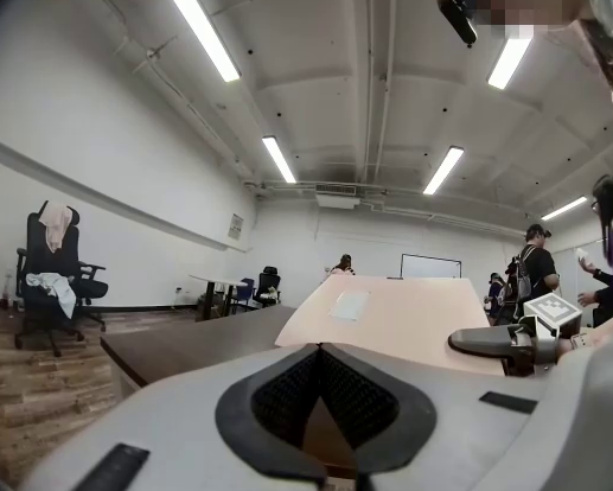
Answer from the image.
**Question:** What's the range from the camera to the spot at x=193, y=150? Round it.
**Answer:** About 2.7 m from the camera.

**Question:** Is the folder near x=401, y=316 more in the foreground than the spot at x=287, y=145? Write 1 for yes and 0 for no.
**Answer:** 1

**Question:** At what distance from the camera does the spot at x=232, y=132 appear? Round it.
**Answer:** Looks like 2.9 m.

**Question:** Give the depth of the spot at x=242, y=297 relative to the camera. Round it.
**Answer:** Its depth is about 3.5 m.

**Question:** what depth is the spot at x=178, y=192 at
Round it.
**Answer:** About 2.6 m.

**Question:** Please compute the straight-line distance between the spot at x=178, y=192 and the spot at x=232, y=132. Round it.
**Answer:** roughly 1.5 m

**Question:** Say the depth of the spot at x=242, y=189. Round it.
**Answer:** The depth is 4.2 m.

